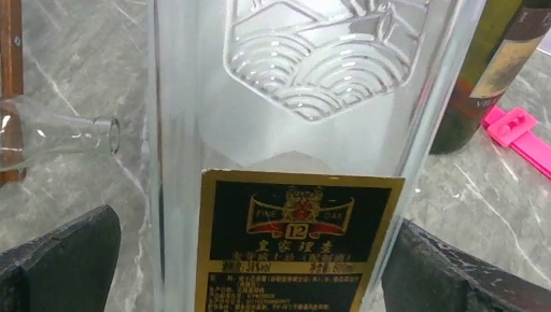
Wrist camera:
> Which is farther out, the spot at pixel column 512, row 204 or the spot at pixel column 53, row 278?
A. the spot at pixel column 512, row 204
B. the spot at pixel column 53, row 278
A
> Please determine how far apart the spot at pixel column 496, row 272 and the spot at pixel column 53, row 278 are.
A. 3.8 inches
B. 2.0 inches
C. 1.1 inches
A
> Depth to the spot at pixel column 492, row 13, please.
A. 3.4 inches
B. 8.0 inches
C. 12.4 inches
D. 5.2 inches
C
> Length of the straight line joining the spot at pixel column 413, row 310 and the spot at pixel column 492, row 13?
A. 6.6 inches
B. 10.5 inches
B
